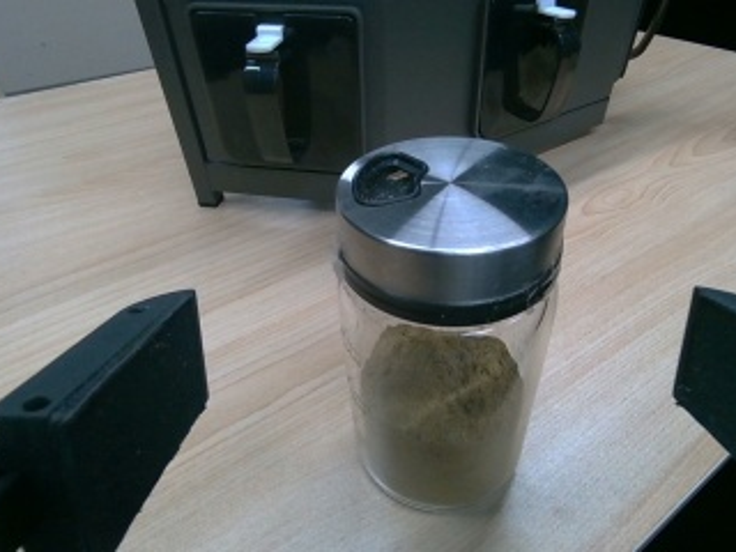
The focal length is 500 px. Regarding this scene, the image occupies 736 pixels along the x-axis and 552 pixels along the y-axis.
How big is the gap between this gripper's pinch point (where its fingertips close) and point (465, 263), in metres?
0.020

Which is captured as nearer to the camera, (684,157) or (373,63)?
(373,63)

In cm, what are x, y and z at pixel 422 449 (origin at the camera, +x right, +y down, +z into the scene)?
(1.4, 4.6, 13.1)

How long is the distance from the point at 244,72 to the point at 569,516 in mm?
207

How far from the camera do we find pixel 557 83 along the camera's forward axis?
26.2 cm

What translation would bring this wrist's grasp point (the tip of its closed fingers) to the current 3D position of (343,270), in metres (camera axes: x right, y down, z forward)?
(-0.019, -0.008, 0.001)

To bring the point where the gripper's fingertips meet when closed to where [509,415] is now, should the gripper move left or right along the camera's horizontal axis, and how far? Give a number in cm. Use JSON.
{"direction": "right", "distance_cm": 2.2}

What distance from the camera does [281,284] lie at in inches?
9.60

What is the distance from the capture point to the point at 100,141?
15.30 inches

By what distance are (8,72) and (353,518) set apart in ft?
5.210

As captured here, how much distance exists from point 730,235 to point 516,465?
202 mm

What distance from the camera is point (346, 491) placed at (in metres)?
0.160

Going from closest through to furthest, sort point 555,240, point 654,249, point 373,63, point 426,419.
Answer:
1. point 555,240
2. point 426,419
3. point 373,63
4. point 654,249

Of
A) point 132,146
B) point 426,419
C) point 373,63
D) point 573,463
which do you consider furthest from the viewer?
point 132,146

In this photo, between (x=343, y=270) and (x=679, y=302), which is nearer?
(x=343, y=270)

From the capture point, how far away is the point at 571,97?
12.98 inches

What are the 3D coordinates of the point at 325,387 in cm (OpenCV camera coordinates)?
(-1.6, 4.3, 19.4)

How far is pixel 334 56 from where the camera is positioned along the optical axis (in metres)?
0.221

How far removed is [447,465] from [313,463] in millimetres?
54

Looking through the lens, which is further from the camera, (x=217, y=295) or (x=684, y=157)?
(x=684, y=157)

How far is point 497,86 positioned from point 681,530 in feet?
0.720

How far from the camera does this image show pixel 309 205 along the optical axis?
30.2cm

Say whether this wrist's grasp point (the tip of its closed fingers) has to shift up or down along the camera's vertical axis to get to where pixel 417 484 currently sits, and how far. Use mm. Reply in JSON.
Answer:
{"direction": "down", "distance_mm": 53}

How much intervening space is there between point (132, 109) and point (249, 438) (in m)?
0.376

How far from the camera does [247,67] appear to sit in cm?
21.2

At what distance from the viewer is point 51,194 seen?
0.324 meters

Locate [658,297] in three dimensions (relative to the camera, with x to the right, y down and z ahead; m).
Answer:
(0.136, 0.010, 0.228)
